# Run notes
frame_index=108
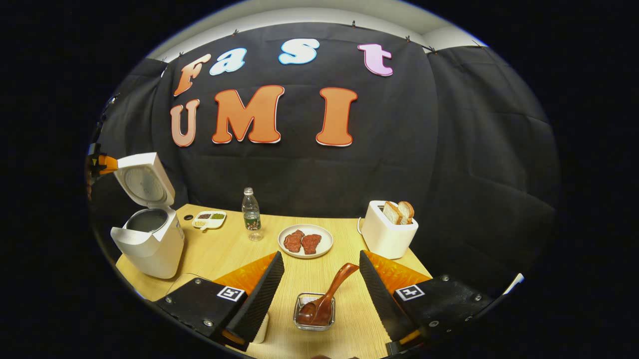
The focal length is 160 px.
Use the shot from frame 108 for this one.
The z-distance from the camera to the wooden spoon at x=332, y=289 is 24 centimetres.
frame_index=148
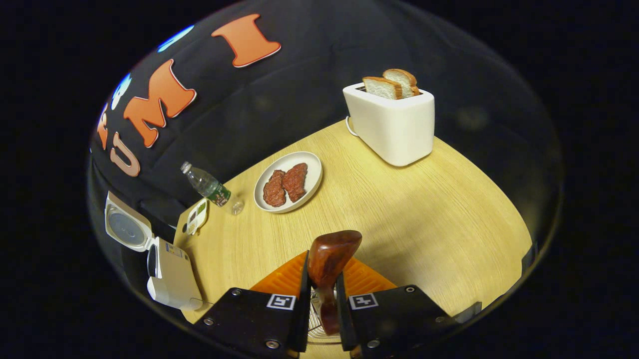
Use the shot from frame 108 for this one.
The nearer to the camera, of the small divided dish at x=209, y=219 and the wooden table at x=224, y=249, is the wooden table.
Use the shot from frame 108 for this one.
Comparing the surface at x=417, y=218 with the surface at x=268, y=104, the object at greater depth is the surface at x=417, y=218.
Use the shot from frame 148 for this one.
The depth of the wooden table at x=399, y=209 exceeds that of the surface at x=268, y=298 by 19 centimetres.
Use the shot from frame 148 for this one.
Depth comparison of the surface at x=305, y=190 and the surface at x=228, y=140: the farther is the surface at x=228, y=140.
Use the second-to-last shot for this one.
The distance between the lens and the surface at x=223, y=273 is 32 centimetres.
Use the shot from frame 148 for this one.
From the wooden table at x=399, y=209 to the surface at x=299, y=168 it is 26 centimetres.
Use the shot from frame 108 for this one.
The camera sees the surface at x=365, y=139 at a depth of 65 centimetres.
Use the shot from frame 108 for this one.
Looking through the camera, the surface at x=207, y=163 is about 65 centimetres away.
